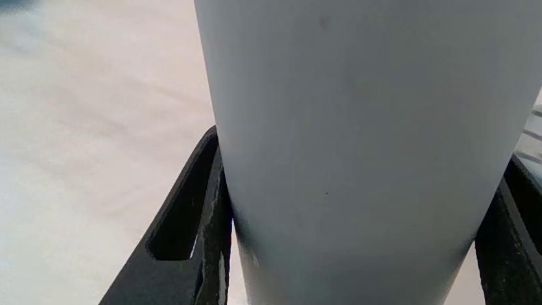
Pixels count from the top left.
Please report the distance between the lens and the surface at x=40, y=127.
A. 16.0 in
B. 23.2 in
A. 16.0 in

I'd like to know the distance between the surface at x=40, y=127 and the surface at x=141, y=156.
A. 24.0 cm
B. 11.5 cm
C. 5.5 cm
B. 11.5 cm

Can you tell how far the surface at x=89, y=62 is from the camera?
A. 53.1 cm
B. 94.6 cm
A. 53.1 cm

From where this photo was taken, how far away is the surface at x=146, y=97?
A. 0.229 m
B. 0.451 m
B. 0.451 m

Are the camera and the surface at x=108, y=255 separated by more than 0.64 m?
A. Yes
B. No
B. No

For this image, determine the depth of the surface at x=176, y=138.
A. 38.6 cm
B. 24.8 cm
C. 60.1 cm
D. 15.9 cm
A. 38.6 cm

